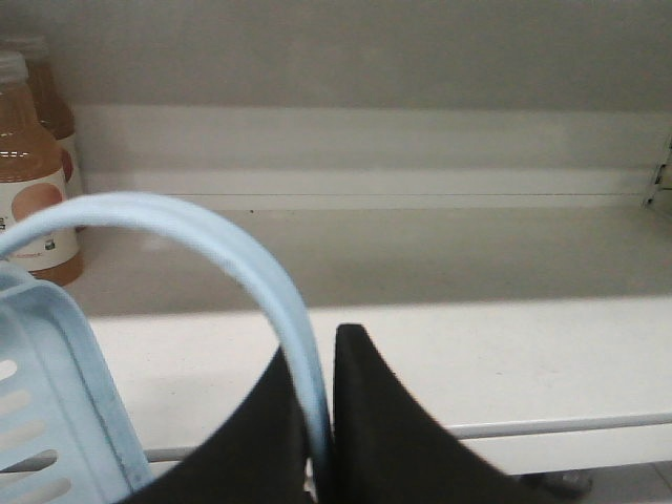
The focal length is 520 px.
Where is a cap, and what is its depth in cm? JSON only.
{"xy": [32, 44], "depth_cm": 46.6}
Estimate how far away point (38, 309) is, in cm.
19.1
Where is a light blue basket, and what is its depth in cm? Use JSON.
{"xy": [64, 417], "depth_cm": 20.4}
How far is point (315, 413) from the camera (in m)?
0.091
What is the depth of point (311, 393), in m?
0.088
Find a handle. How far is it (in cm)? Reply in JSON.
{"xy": [175, 219], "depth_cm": 10.3}
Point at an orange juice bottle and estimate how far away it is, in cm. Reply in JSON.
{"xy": [55, 114], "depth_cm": 48.5}
